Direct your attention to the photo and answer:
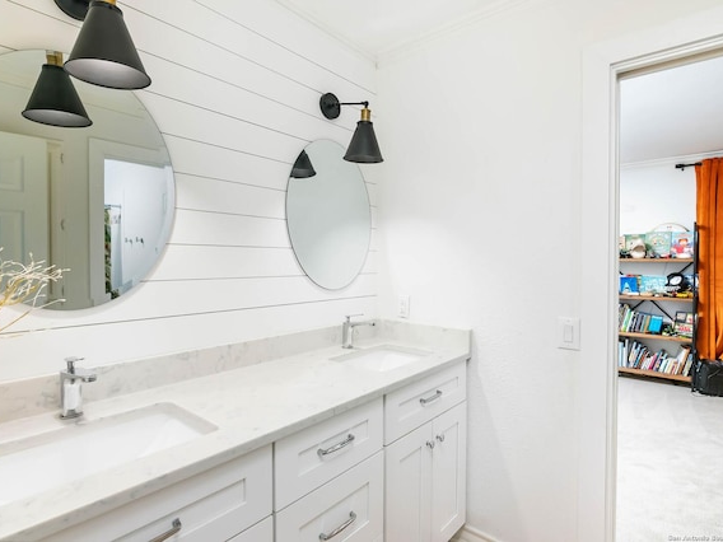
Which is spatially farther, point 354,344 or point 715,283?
point 715,283

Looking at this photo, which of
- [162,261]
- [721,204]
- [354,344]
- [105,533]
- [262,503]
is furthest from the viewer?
[721,204]

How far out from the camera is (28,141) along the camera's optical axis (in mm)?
1167

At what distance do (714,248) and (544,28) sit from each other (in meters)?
3.92

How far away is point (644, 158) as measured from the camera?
15.2 ft

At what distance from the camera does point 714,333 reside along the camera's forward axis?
4.25 m

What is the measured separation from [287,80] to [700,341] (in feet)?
16.1

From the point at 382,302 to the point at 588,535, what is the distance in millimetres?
1355

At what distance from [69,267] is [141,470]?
690mm

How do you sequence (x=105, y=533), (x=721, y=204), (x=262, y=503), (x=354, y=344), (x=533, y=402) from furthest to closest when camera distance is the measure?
(x=721, y=204)
(x=354, y=344)
(x=533, y=402)
(x=262, y=503)
(x=105, y=533)

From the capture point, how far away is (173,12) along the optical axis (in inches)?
57.6

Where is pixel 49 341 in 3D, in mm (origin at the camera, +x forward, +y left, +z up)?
(1209, 891, -202)

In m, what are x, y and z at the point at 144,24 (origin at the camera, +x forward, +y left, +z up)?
(1.39, 0.71, 0.81)

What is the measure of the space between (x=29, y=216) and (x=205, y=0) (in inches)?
38.9

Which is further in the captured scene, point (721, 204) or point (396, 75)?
point (721, 204)

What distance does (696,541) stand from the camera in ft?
6.65

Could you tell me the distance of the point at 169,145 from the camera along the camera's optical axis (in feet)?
4.84

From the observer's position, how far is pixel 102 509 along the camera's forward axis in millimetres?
776

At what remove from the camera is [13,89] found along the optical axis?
3.77ft

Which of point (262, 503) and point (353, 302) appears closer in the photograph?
point (262, 503)

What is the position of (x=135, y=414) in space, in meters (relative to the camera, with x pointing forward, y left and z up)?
(1.22, 0.65, -0.41)

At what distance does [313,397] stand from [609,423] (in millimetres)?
1152

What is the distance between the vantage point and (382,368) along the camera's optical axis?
2.06 metres
